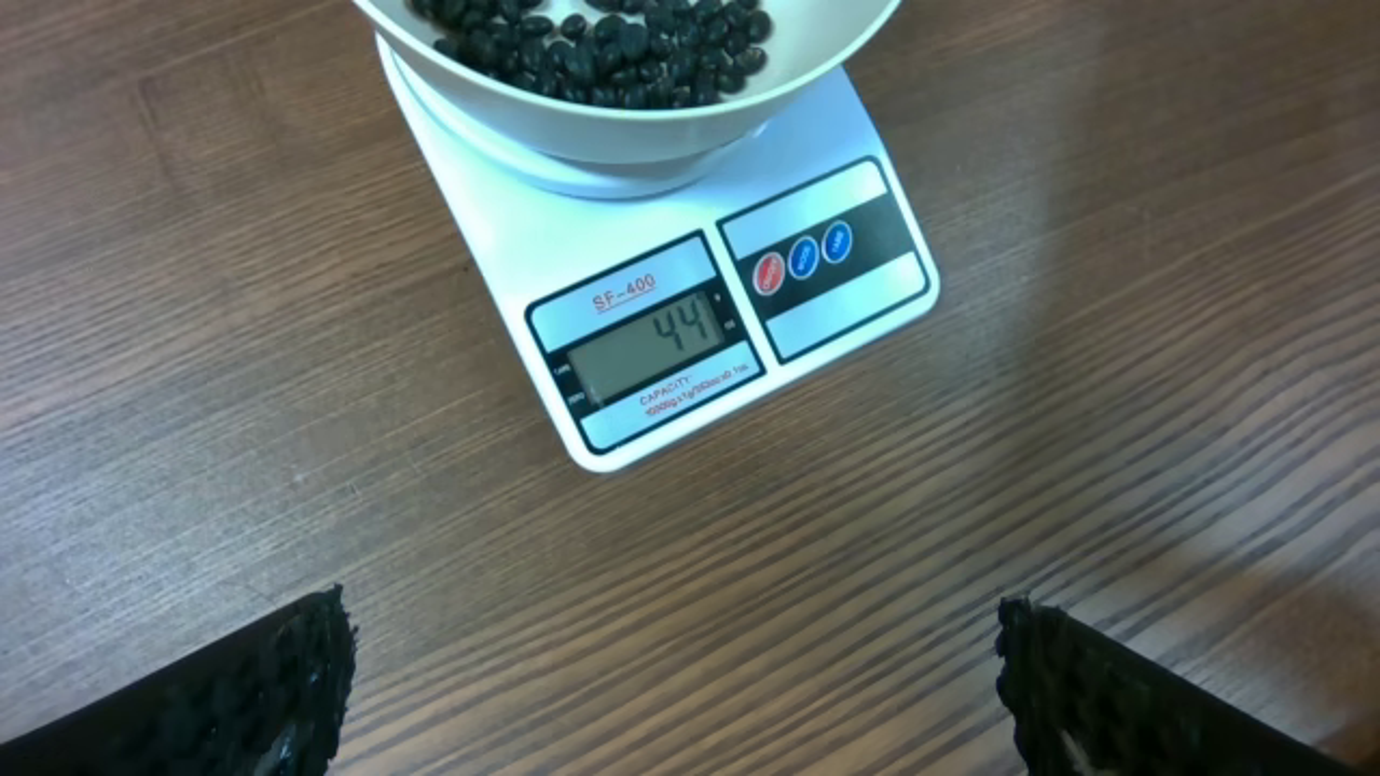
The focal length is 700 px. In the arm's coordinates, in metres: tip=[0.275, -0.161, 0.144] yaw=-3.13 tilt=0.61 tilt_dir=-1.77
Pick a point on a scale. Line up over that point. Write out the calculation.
Scale: at (839, 302)
Spot straight below the gripper: (624, 543)
Gap right in the picture ≈ 0.075 m
Gap up in the picture ≈ 0.086 m
Picture right, in the arm's axes = (cos(yaw), sin(yaw)) = (cos(-3.13), sin(-3.13)) = (-1.000, -0.012)
Picture up, in the arm's axes = (-sin(yaw), cos(yaw)) = (0.012, -1.000)
Move = gap right × picture right + gap up × picture up = 0.075 × (-1.000, -0.012) + 0.086 × (0.012, -1.000) = (-0.074, -0.087) m
New position = tip + move = (0.275, -0.161) + (-0.074, -0.087) = (0.201, -0.248) m
Length of the move = √((-0.074)² + (-0.087)²) = 0.114 m
Lined up already (within 0.02 m)? 0.114 ≥ 0.02, so no
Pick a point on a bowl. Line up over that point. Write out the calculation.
Bowl: at (626, 141)
Spot straight below the gripper: (624, 543)
Gap right in the picture ≈ -0.007 m
Gap up in the picture ≈ 0.105 m
Picture right, in the arm's axes = (cos(yaw), sin(yaw)) = (cos(-3.13), sin(-3.13)) = (-1.000, -0.012)
Picture up, in the arm's axes = (-sin(yaw), cos(yaw)) = (0.012, -1.000)
Move = gap right × picture right + gap up × picture up = -0.007 × (-1.000, -0.012) + 0.105 × (0.012, -1.000) = (0.008, -0.105) m
New position = tip + move = (0.275, -0.161) + (0.008, -0.105) = (0.283, -0.266) m
Length of the move = √(0.008² + (-0.105)²) = 0.105 m
Lined up already (within 0.02 m)? 0.105 ≥ 0.02, so no
